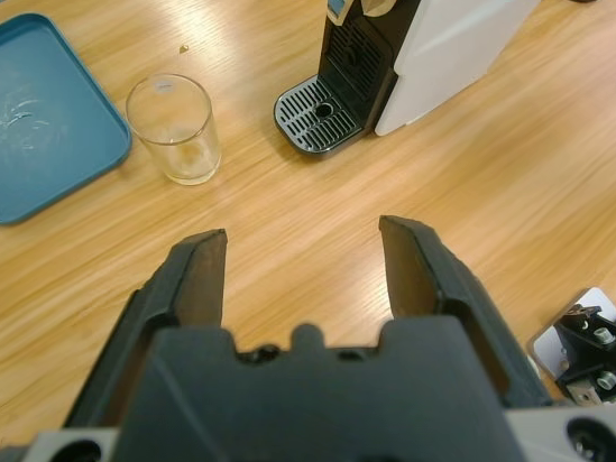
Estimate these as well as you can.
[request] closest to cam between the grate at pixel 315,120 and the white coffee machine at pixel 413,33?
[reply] the white coffee machine
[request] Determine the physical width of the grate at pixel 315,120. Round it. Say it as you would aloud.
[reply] seven centimetres
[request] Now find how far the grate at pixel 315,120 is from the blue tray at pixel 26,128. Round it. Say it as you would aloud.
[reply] thirty-one centimetres
